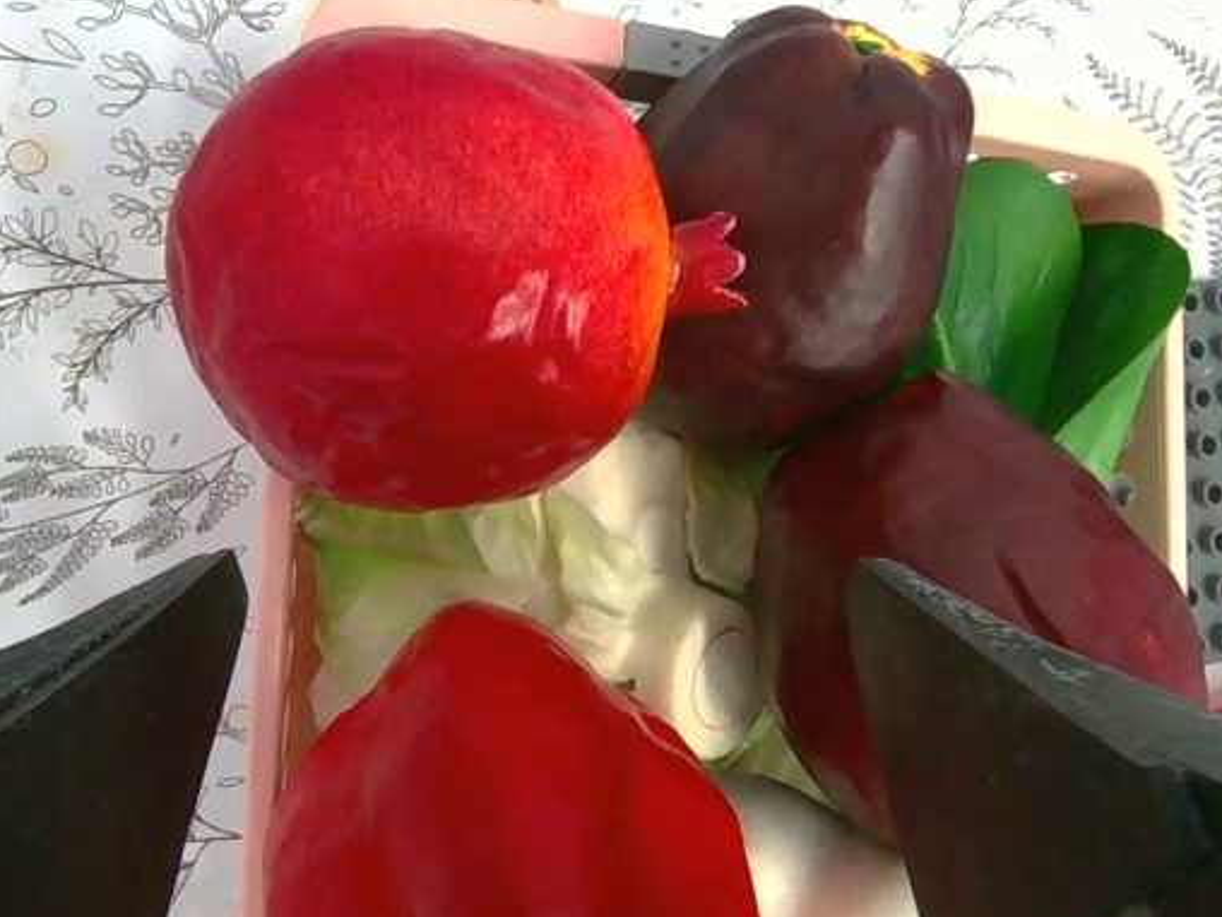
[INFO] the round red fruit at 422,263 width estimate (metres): 0.069
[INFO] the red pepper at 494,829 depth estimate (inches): 5.4
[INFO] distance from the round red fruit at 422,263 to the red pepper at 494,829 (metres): 0.074
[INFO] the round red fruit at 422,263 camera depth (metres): 0.127
